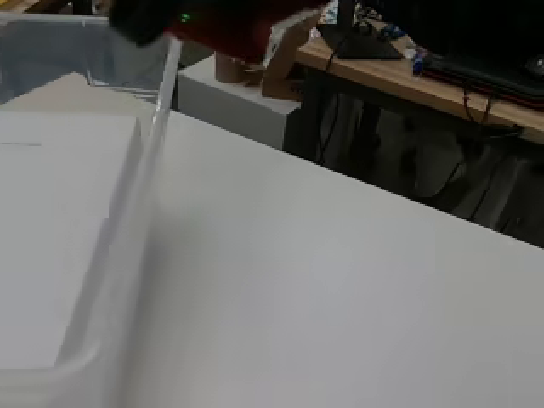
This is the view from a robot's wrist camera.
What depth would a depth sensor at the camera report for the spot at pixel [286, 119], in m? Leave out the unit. 1.436
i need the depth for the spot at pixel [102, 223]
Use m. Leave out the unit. 0.358
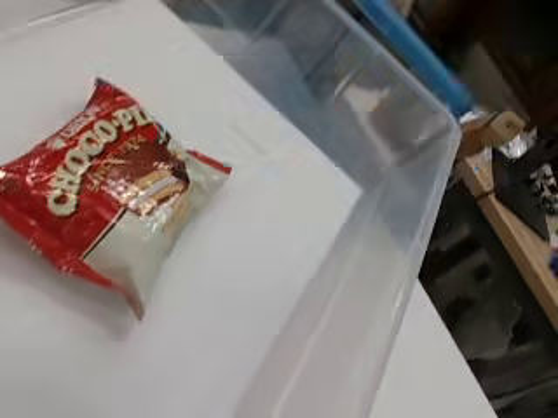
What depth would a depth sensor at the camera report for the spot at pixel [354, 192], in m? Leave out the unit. 0.399
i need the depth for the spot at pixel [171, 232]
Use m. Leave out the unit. 0.257
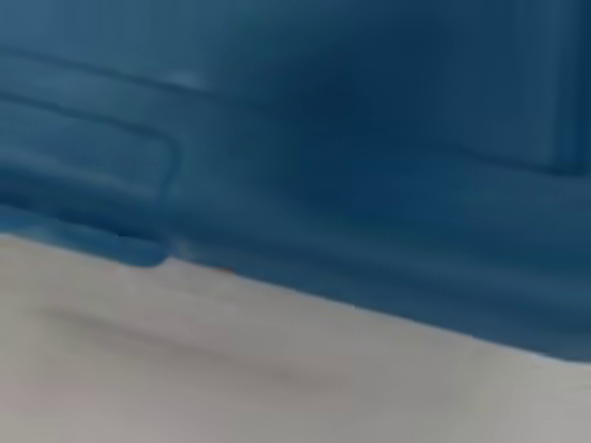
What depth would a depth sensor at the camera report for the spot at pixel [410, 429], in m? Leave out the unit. 0.301
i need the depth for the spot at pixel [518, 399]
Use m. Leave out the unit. 0.306
